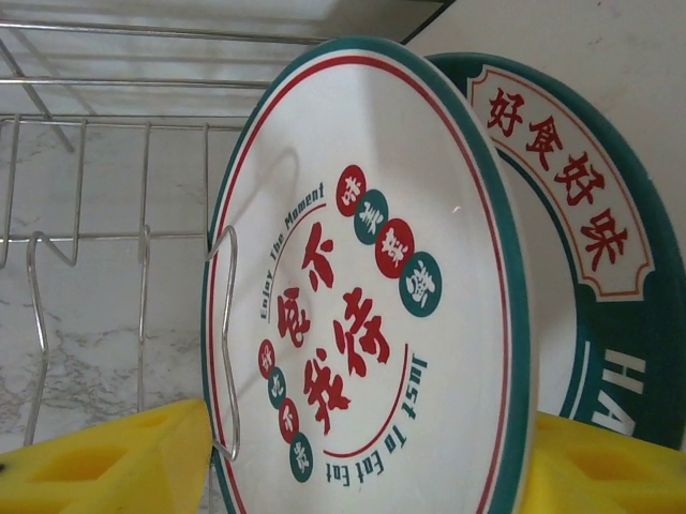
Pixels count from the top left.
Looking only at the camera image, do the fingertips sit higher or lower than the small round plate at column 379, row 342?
The fingertips are lower in the camera image.
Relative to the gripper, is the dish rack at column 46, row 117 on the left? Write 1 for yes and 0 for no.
1
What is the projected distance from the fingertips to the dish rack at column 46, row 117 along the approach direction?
Roughly 6.2in.
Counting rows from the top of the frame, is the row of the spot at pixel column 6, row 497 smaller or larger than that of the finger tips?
The row number is larger for the spot at pixel column 6, row 497.
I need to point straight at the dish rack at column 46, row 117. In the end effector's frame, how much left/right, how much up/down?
The gripper should go 6.2in to the left and 1.9in up.
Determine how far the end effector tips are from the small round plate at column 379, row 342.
1.2in in a straight line.
